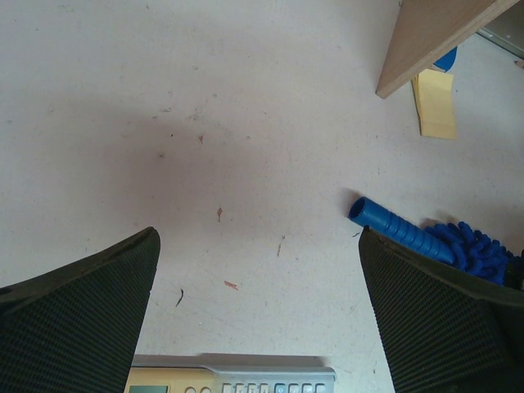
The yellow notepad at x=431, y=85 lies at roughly 13.8 inches from the camera.
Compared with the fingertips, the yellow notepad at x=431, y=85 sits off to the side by 7.4 inches to the right.
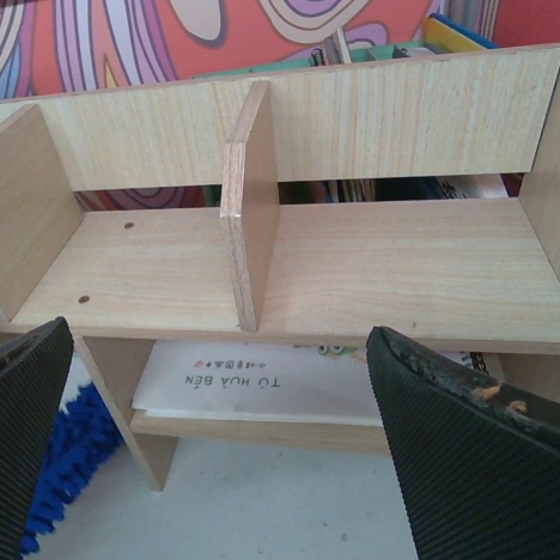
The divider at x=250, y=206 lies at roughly 10.6 inches from the camera.
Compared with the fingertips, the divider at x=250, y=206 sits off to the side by 0.6 inches to the right.
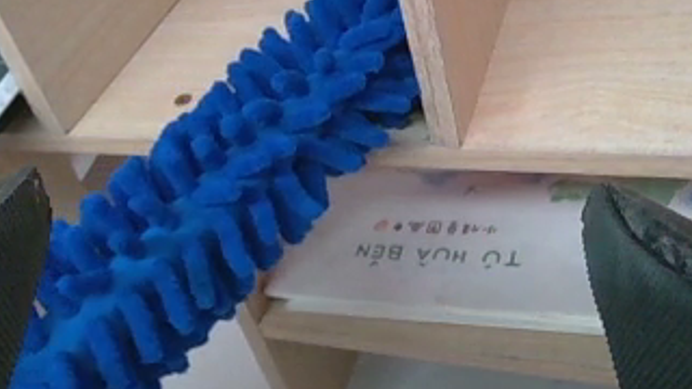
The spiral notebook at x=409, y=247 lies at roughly 17.0 inches from the camera.
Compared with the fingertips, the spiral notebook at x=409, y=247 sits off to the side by 1.7 inches to the right.
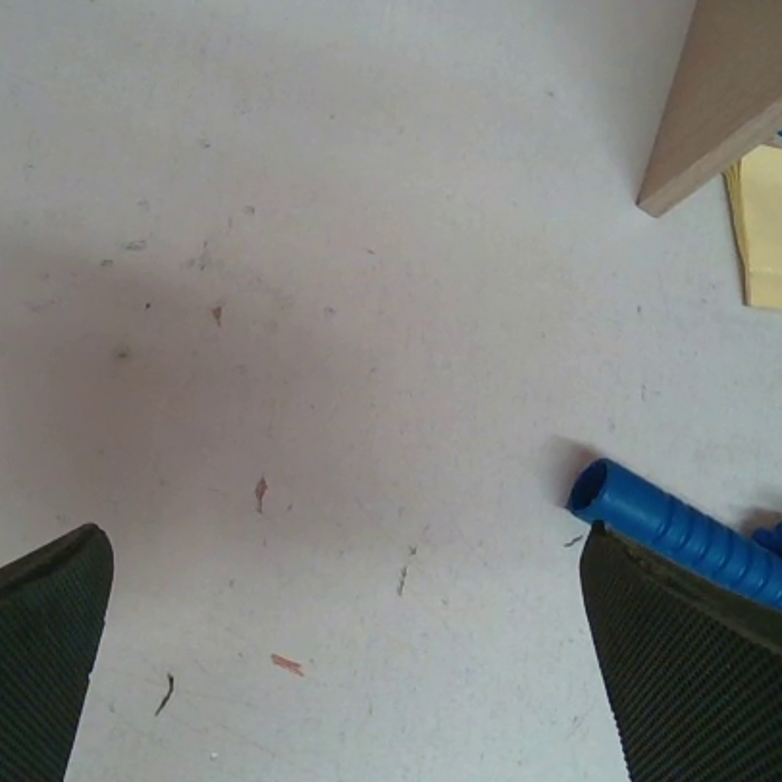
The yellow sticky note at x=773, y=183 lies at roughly 13.4 inches from the camera.
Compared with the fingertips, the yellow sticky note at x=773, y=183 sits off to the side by 7.6 inches to the right.
